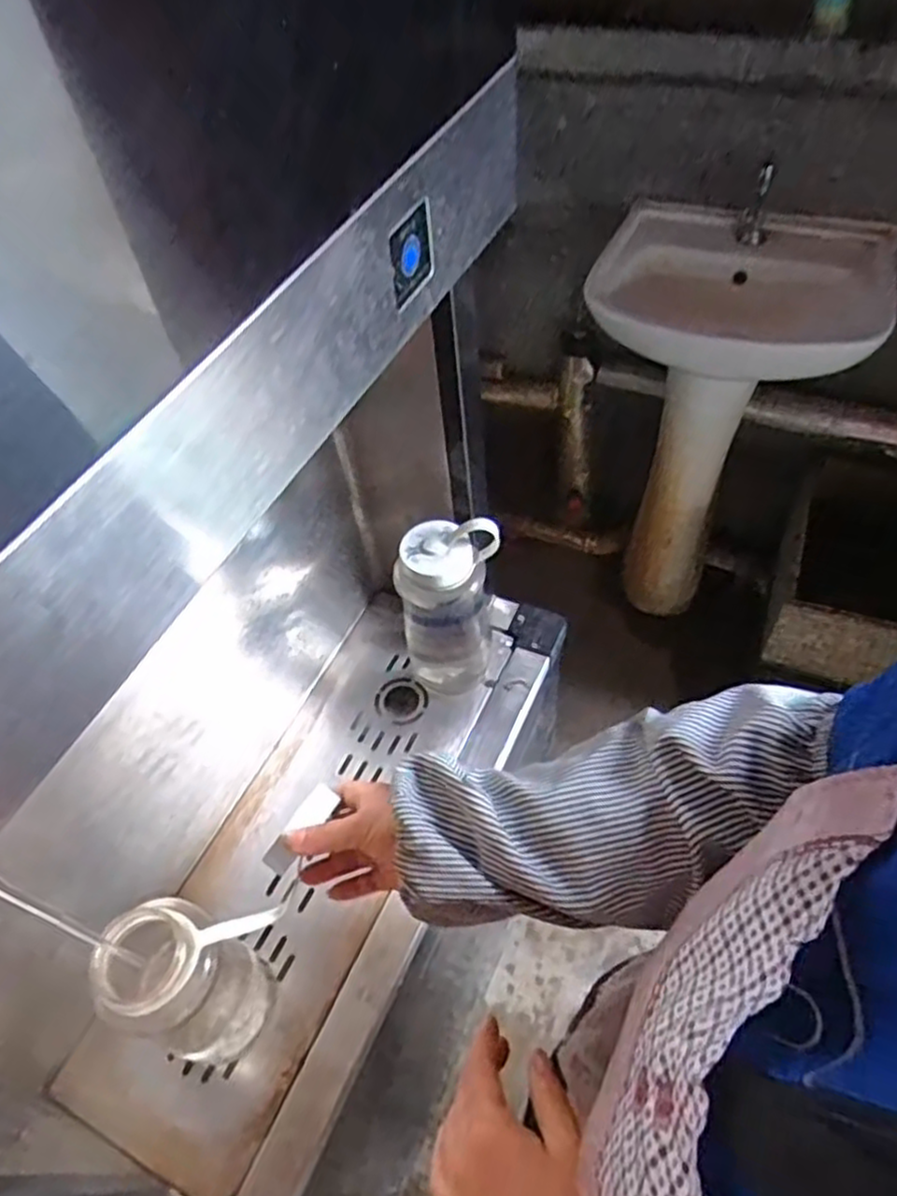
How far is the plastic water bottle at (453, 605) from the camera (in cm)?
71.7
